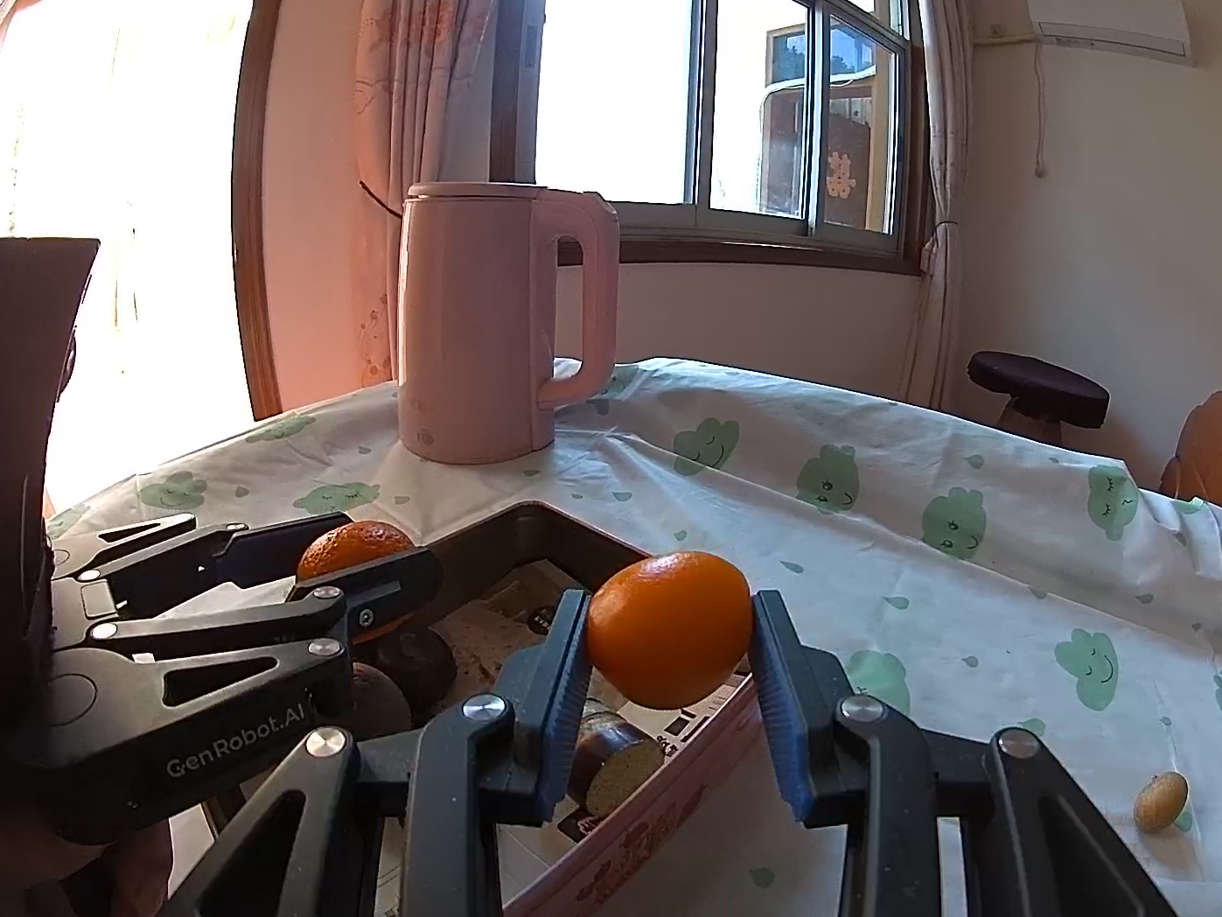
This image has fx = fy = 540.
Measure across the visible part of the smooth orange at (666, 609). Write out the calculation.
True span ≈ 3.2 cm
Edge pixels: (656, 557), (685, 705)
Apparent span = √((685 - 656)² + (705 - 557)²) = 151 px
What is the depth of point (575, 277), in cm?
117.3
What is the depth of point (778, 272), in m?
1.542
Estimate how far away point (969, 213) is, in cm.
197.2
